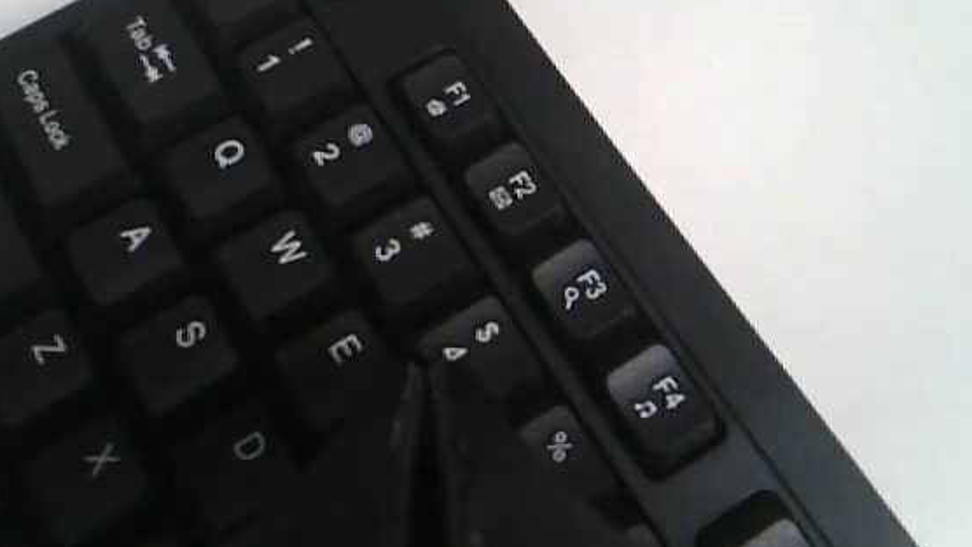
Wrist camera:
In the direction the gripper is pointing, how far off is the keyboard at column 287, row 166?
3.4 cm
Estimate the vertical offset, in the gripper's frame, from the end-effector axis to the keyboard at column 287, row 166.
3.4 cm up
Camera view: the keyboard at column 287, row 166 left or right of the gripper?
Left
